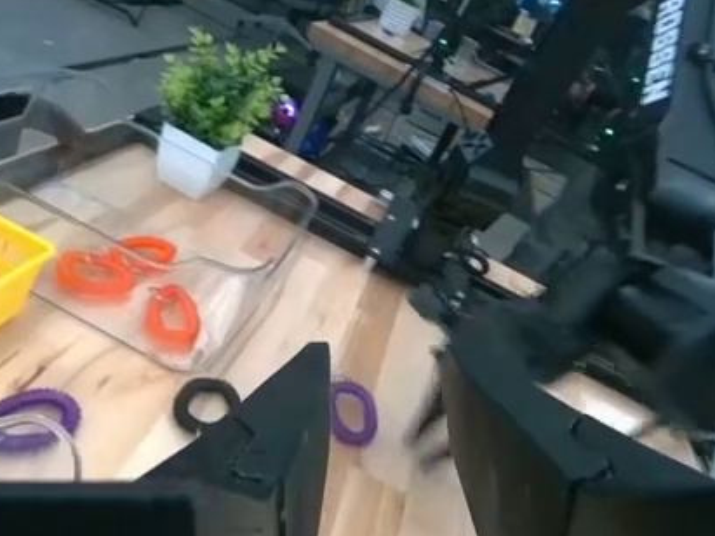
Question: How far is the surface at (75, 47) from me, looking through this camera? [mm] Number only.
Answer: 3264

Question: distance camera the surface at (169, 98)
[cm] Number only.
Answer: 57.4

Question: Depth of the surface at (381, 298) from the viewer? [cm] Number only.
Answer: 62.2

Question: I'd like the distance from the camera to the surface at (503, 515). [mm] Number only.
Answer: 78

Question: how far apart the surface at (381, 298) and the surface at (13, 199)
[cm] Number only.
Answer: 37.1

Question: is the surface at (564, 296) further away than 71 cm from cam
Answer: Nope.

